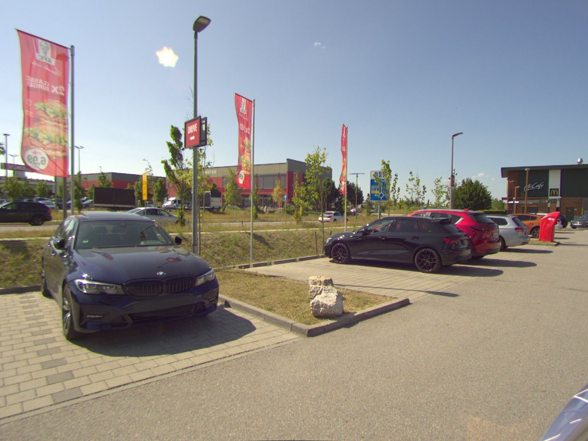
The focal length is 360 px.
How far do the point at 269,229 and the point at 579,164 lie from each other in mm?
60961

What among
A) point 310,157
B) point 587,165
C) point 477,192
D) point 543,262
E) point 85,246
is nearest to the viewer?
point 85,246

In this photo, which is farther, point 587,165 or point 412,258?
point 587,165

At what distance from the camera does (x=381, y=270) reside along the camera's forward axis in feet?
31.6

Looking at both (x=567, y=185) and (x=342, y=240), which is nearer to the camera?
(x=342, y=240)

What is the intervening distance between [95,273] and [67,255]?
124 centimetres

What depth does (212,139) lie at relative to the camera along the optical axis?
1347 cm

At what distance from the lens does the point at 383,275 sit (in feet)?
29.0

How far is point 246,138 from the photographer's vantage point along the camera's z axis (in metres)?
16.6

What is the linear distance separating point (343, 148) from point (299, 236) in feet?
18.9

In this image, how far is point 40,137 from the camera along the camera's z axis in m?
10.8

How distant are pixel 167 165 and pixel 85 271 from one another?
63.9 ft

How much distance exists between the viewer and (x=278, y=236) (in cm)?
2145

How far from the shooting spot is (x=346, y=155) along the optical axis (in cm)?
2231

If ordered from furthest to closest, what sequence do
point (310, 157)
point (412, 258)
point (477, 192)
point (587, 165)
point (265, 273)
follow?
point (587, 165) > point (477, 192) > point (310, 157) > point (412, 258) > point (265, 273)

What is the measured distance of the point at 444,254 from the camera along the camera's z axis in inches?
361

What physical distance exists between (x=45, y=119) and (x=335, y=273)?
31.6 ft

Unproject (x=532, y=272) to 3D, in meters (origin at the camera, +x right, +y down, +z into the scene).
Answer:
(6.04, 1.27, 9.28)

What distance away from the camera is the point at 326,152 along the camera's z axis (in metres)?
19.2

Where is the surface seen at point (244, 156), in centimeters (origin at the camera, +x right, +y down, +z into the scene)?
(-222, -276, 1626)

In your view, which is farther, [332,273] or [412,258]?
[412,258]

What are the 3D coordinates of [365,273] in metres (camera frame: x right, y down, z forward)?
(1.80, 1.27, 9.17)

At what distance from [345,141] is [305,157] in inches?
165
